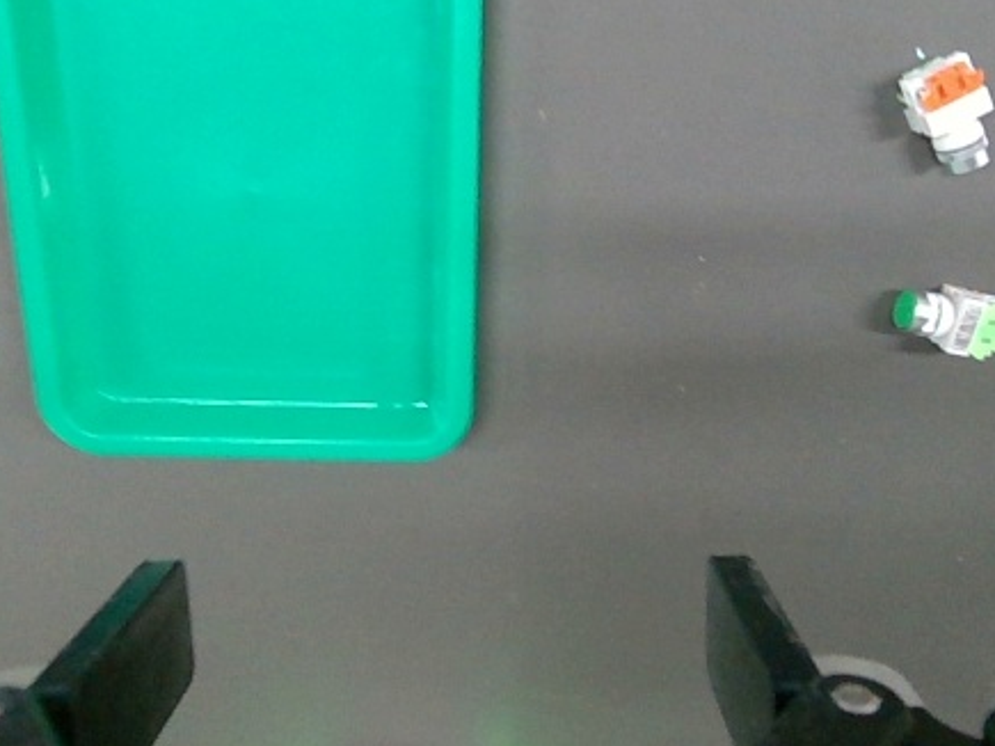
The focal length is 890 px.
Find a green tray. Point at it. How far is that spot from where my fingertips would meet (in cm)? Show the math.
Where the fingertips would meet: at (452, 617), depth ≈ 16.4 cm
Green tray: at (234, 65), depth ≈ 50.3 cm
Forward = object depth − fingertip depth = 50.3 − 16.4 = 33.9 cm
Right of the fingertips ≈ -14.5 cm
Down from the fingertips ≈ -18.6 cm
Total distance = √(forward² + right² + down²) = √(33.9² + (-14.5)² + (-18.6)²) = 41.3 cm
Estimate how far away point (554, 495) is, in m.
0.593
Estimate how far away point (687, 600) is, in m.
0.621
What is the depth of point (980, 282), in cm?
55.6
